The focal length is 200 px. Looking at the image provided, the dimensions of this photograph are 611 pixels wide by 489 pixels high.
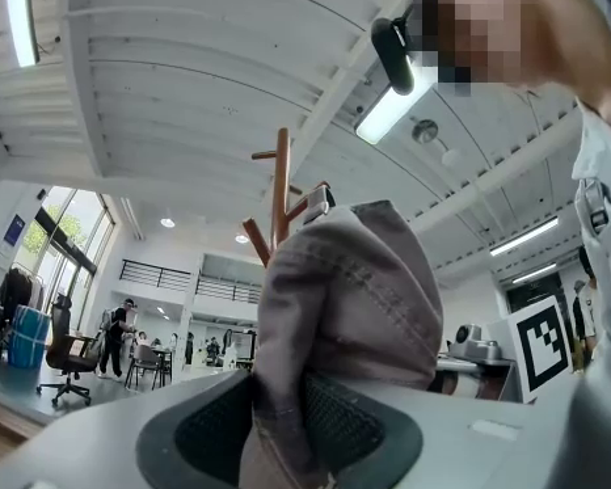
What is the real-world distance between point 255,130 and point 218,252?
1.106 m

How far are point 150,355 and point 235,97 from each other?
369.0 cm

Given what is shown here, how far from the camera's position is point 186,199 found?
199.1 cm

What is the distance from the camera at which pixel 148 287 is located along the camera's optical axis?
16.264 ft

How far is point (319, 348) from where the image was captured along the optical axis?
10.1 cm

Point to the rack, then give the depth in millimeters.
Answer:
(278, 186), 384 millimeters

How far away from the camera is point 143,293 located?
4792 millimetres

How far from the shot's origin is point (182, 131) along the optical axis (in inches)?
58.55

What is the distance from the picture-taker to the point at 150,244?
5.432m

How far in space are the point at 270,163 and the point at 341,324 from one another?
2040 millimetres

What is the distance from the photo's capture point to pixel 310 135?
150.7 centimetres

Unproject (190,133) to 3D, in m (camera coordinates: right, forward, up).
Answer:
(-0.987, 1.513, 1.042)

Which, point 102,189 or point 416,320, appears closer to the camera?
point 416,320

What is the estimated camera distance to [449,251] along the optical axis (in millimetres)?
3390

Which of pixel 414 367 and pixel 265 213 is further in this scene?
pixel 265 213

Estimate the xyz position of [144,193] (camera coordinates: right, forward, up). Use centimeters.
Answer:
(-175.5, 177.9, 63.4)

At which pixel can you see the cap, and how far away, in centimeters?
(348,311), 10.4 centimeters

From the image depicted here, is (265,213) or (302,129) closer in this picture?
(302,129)

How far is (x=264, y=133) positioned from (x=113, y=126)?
1.449 m
